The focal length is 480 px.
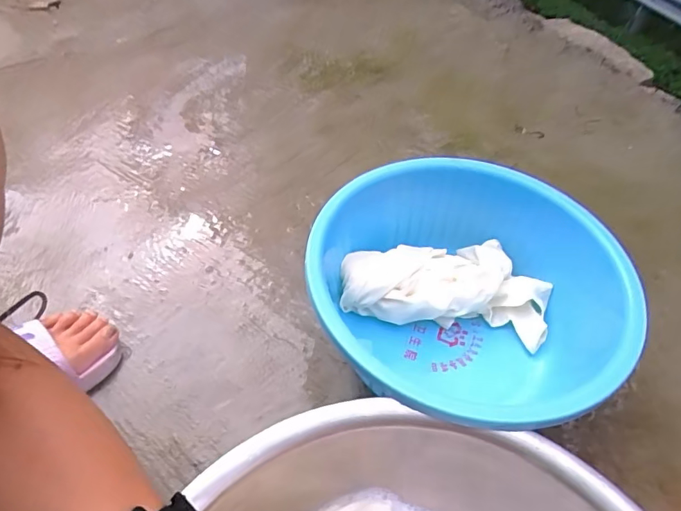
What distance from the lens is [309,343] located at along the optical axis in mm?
617

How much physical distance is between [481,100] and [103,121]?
79.6 cm

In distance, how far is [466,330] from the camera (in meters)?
0.64

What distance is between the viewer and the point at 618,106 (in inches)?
39.65

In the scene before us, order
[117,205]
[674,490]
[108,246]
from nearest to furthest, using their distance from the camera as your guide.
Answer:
[674,490]
[108,246]
[117,205]

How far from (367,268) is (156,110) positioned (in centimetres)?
61.8

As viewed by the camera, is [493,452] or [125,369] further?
[125,369]

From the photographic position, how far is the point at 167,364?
58.7cm

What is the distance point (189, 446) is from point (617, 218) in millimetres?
710

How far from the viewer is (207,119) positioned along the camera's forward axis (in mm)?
1043

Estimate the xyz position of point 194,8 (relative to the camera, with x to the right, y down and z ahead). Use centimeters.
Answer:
(-37.9, -64.3, 125.0)

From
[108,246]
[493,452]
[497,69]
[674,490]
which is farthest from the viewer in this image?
[497,69]

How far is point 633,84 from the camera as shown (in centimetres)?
112.5

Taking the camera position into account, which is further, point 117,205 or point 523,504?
point 117,205

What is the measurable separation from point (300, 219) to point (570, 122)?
24.69 inches

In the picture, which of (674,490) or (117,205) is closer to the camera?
(674,490)

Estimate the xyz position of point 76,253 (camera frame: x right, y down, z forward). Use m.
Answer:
(-0.386, -0.002, 0.701)

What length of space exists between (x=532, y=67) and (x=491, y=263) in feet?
2.50

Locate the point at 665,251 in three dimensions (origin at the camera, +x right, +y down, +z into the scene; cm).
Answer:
(50.3, -0.5, 74.3)

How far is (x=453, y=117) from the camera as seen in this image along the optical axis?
107.8cm

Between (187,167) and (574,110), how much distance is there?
814 millimetres

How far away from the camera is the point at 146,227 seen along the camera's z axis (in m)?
0.74

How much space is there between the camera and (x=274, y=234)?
765 millimetres
